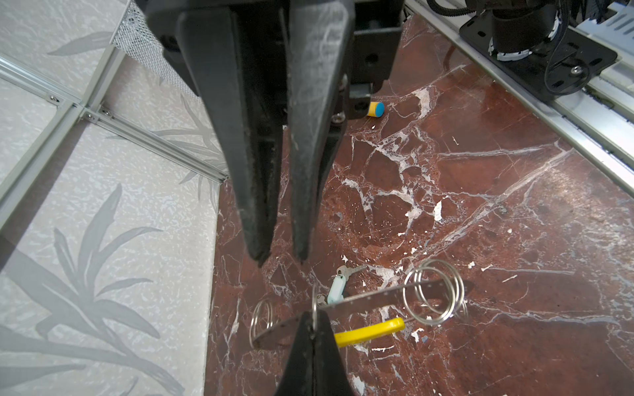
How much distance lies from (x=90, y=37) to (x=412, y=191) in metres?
0.717

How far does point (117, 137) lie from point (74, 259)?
1.069 ft

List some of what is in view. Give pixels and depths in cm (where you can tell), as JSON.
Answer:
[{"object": "keyring", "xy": [374, 296]}, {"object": "marble table", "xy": [480, 205], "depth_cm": 28.2}, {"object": "keys", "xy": [337, 286], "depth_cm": 35.6}]

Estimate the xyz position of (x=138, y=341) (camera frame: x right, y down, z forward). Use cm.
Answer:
(-36.6, 27.8, 45.6)

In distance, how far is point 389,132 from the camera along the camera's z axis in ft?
1.341

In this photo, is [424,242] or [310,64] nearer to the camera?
[310,64]

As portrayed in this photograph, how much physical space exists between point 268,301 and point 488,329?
0.352m

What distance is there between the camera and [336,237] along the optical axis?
40.0cm

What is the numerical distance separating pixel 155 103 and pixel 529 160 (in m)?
0.791

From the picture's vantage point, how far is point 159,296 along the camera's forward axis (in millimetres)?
521

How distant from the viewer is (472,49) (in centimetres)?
36.2

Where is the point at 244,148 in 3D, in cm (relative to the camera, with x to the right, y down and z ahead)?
(-2.4, -1.5, 7.4)

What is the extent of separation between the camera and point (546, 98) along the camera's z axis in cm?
27.6

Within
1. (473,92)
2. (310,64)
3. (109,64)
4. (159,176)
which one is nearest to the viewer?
(310,64)

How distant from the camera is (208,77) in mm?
73

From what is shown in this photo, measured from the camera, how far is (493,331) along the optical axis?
9.27 inches

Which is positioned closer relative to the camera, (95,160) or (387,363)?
(387,363)

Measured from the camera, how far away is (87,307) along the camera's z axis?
16.61 inches
